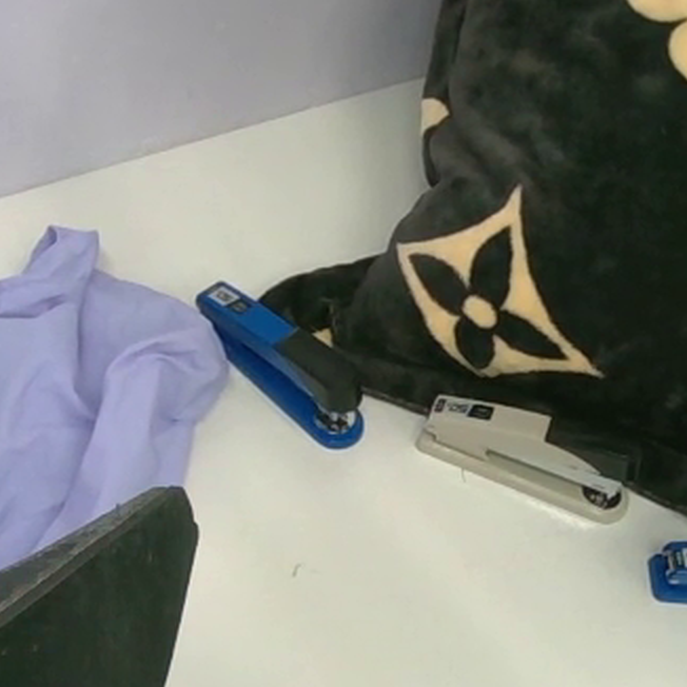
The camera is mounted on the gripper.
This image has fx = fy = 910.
how long is the grey stapler @ (557, 462)
(A) 48.2 centimeters
(B) 14.2 centimeters
(C) 32.1 centimeters
(D) 21.4 centimeters
B
